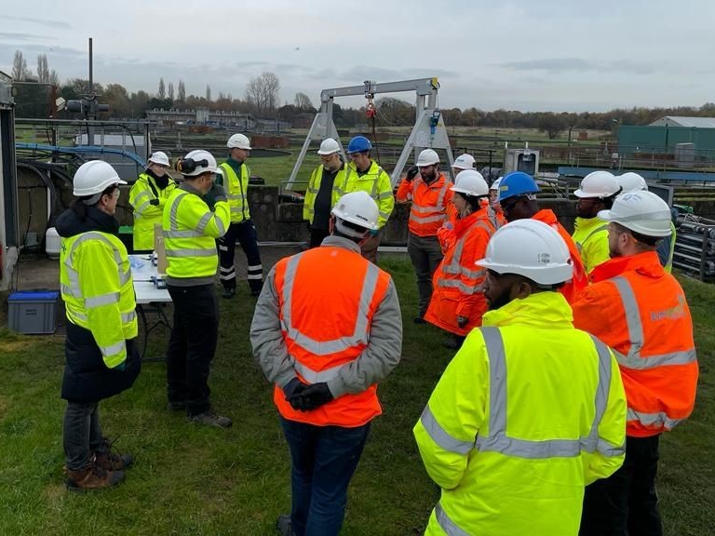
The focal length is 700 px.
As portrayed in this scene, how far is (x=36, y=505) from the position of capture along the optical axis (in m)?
3.96

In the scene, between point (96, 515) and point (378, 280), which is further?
point (96, 515)

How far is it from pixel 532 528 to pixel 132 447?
3290 millimetres

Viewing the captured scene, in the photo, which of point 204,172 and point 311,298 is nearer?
point 311,298

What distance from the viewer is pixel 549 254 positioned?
2.21m

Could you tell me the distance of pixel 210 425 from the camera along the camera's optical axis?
505 centimetres

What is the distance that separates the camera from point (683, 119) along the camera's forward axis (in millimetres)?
51761

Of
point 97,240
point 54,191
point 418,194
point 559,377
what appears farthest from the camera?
point 54,191

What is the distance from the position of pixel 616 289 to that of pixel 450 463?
1218 millimetres

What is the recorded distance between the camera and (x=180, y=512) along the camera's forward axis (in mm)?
3991

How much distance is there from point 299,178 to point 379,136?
7.69 meters

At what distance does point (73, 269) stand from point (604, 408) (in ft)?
9.33

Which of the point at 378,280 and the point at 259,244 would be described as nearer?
the point at 378,280

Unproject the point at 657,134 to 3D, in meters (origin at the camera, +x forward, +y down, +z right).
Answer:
(39.07, -7.46, 16.76)

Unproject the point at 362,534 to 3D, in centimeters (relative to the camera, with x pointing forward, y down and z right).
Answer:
(385, 148, 3)

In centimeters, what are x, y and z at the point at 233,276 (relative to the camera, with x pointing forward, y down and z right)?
(856, 11, -153)

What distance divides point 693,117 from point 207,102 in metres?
38.2

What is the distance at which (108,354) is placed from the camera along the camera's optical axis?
3.80 metres

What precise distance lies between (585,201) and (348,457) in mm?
2322

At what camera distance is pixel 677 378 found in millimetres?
2976

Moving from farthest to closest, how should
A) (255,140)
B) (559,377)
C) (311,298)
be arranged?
(255,140) → (311,298) → (559,377)

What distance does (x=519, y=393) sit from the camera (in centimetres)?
209

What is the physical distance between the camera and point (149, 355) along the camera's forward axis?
652 centimetres
